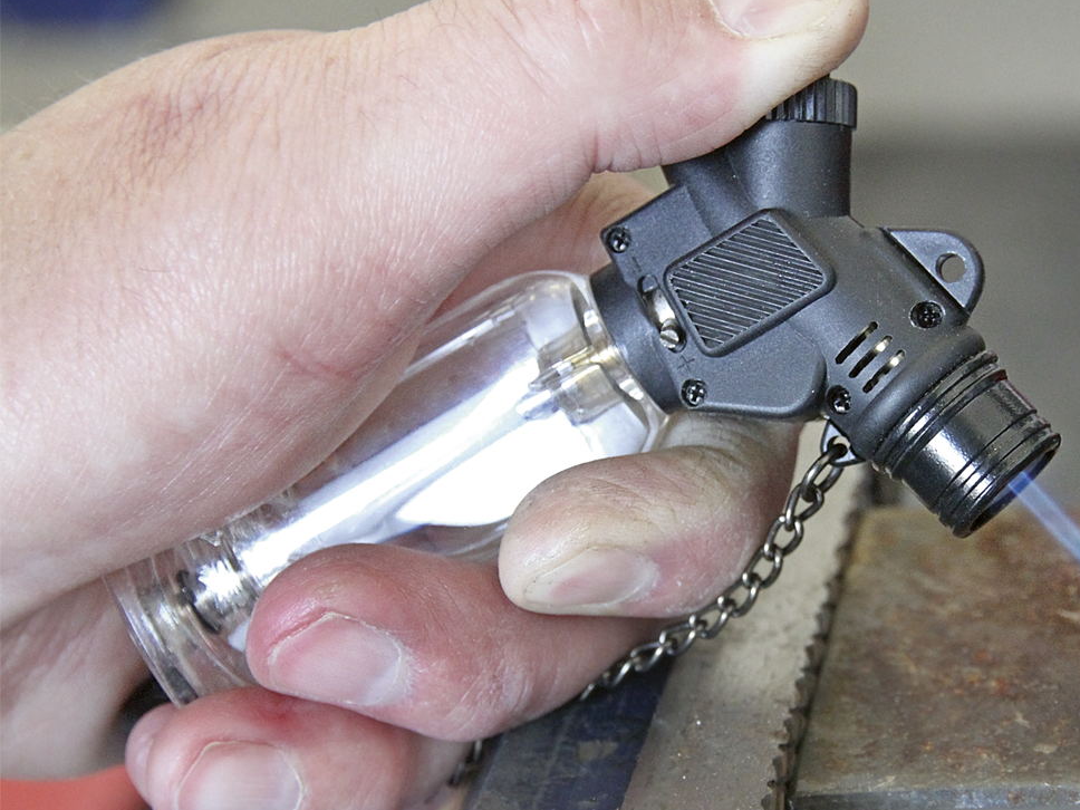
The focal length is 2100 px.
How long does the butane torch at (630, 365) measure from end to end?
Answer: 10.6 centimeters.
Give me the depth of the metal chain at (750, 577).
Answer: 27.3 centimeters.
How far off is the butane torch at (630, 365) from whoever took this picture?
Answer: 24.3 centimeters.
